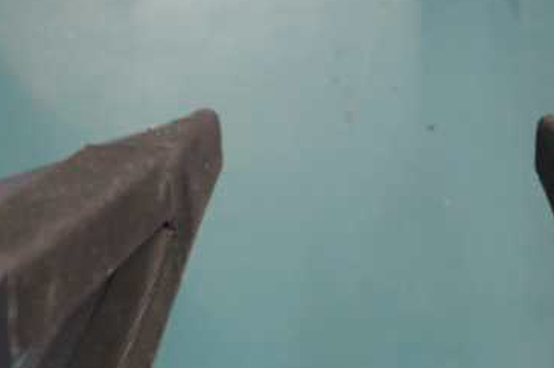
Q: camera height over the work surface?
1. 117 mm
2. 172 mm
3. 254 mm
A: 3
